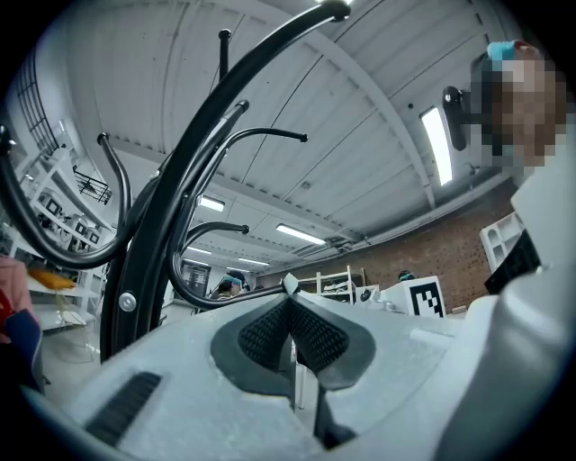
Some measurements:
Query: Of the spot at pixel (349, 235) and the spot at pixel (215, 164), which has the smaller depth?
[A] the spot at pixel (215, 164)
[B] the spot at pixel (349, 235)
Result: A
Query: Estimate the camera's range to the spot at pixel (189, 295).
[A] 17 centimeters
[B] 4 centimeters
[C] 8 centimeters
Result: C
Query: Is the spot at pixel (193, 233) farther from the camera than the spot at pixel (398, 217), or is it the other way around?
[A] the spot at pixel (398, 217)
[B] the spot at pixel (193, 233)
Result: A
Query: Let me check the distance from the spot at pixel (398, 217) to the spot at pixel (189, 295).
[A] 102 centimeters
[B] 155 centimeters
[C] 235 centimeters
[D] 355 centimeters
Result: D
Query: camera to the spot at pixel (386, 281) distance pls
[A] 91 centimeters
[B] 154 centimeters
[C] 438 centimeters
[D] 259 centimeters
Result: D
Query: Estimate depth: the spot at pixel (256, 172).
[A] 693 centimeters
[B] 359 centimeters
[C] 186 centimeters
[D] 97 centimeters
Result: C
